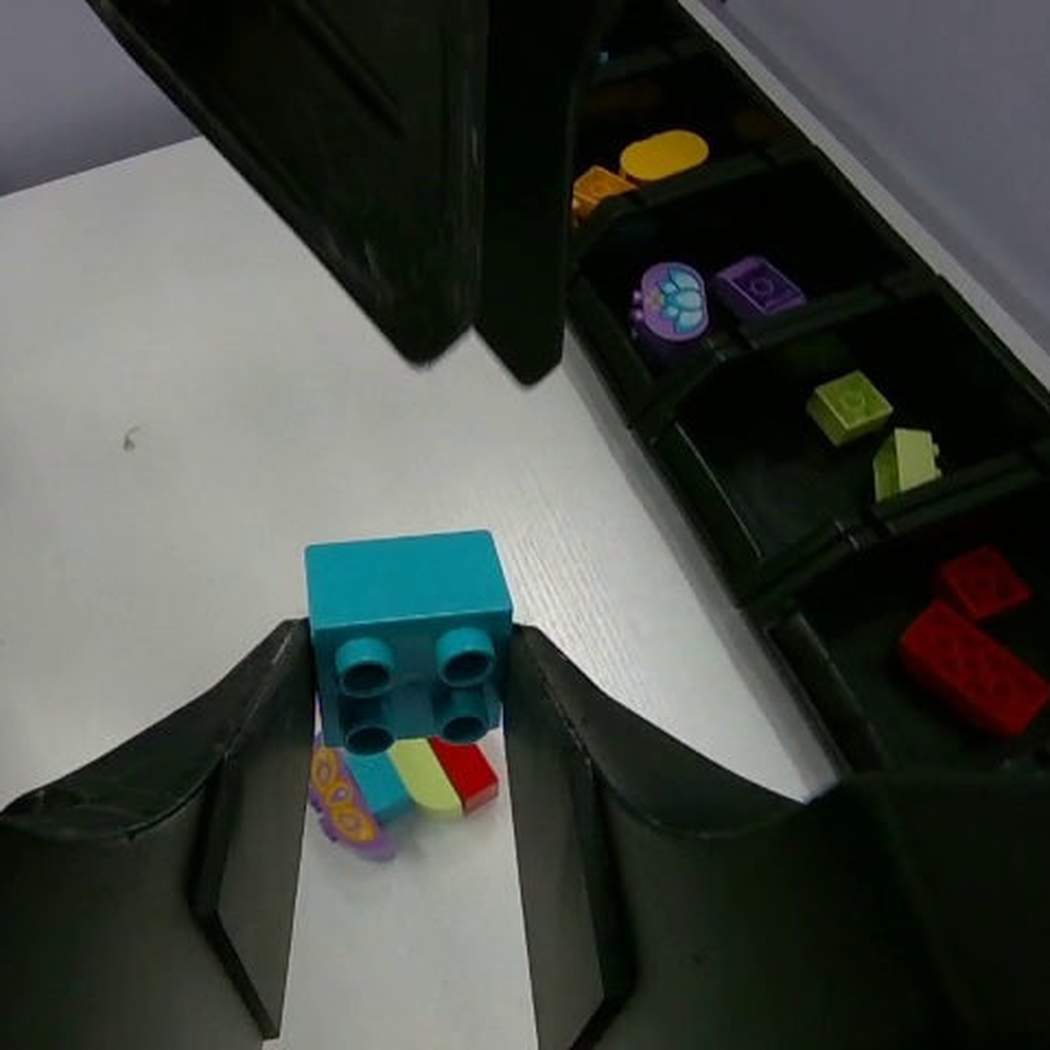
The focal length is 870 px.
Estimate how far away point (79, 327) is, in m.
0.605
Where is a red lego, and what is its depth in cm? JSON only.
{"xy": [952, 657], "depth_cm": 41.8}
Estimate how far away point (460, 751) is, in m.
0.406
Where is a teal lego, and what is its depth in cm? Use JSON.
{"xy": [412, 611], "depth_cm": 13.1}
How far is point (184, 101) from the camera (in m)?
0.135
